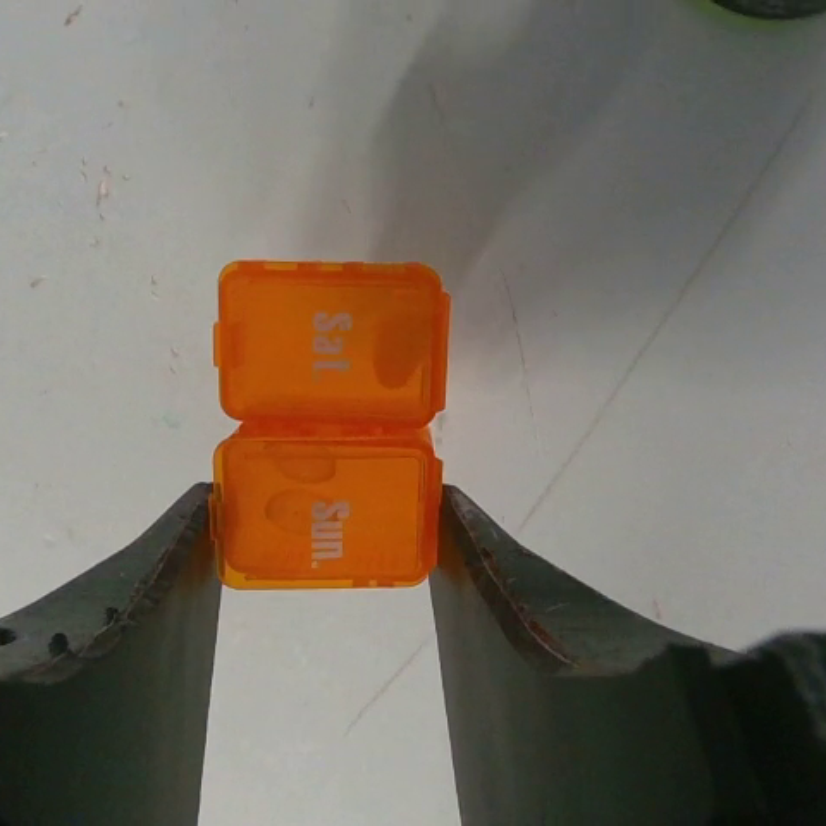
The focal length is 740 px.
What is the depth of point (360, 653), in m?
0.20
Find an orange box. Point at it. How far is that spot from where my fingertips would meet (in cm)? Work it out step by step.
Where the fingertips would meet: at (328, 501), depth ≈ 14.9 cm
Orange box: at (332, 327), depth ≈ 12.6 cm
Forward = object depth - fingertip depth = 12.6 - 14.9 = -2.3 cm
Right of the fingertips ≈ 0.1 cm
Down from the fingertips ≈ -3.2 cm
Total distance = √(forward² + right² + down²) = √((-2.3)² + 0.1² + (-3.2)²) = 3.9 cm
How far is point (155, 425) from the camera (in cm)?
19.3
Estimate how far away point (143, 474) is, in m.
0.20
